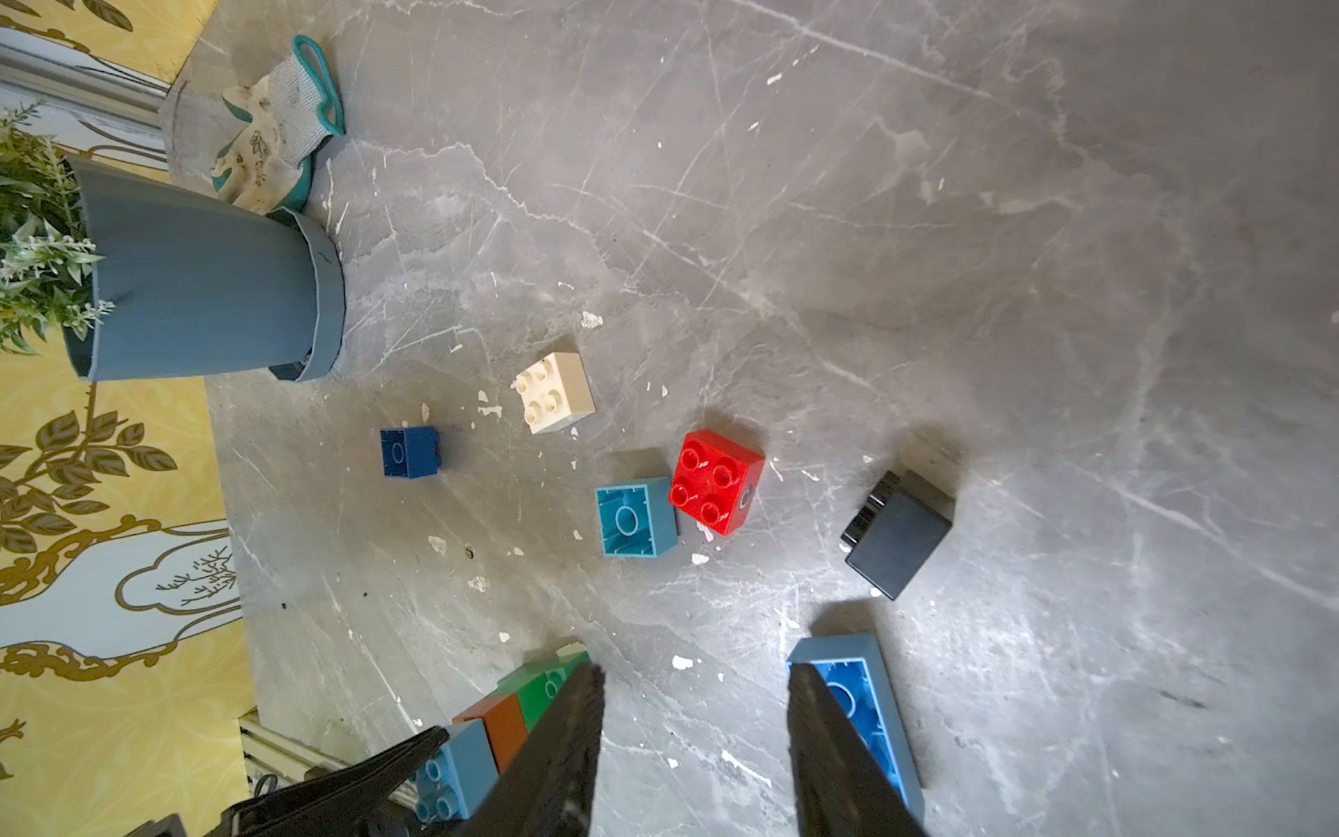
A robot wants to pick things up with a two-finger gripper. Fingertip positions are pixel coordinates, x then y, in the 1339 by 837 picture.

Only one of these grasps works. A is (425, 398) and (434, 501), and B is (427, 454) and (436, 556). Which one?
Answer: A

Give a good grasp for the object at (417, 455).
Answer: [[401, 418], [441, 495]]

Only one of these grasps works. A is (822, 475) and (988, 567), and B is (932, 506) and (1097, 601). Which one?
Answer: A

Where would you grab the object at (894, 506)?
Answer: [[842, 481], [958, 565]]

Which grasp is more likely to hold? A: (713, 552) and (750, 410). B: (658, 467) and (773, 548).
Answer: A

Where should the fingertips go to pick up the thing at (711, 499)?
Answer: [[713, 538], [740, 420]]

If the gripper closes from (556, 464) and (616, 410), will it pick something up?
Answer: No

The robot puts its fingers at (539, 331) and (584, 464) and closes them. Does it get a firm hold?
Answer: Yes

